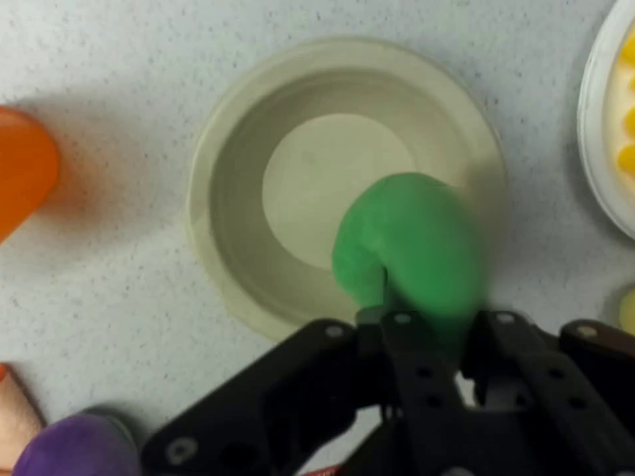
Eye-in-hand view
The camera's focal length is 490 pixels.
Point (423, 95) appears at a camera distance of 0.226 metres.
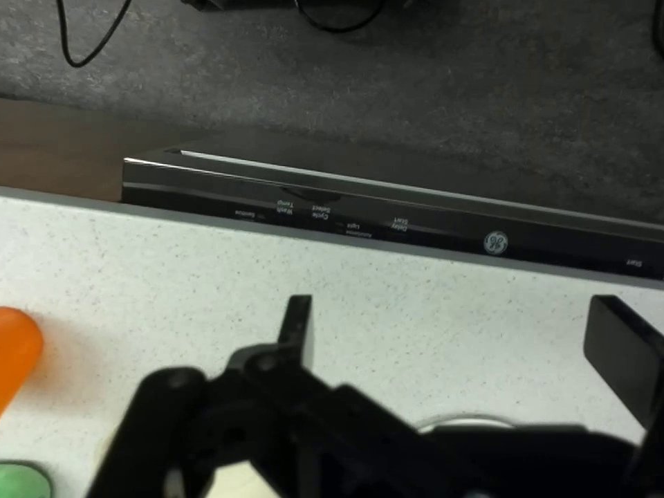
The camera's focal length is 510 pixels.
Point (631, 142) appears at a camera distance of 1.211 metres.
